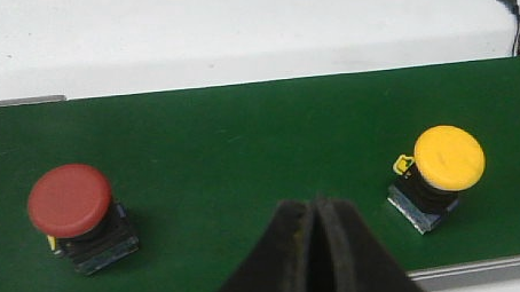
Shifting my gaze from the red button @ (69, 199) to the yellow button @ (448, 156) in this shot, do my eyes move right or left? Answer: Right.
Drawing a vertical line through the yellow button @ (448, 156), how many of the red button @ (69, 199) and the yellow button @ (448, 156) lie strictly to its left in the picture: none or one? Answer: One.
